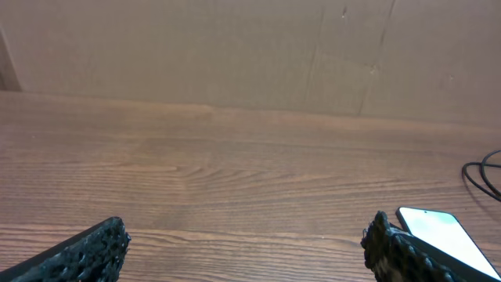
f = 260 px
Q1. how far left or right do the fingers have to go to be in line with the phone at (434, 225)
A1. 9.3 inches right

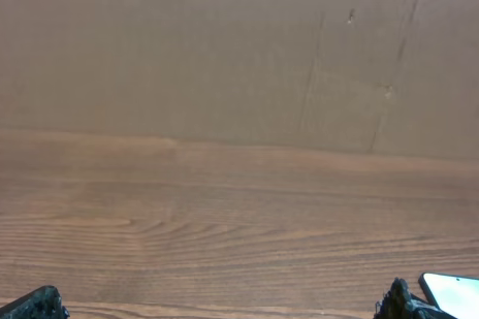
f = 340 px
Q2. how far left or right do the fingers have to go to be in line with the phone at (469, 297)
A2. 9.3 inches right

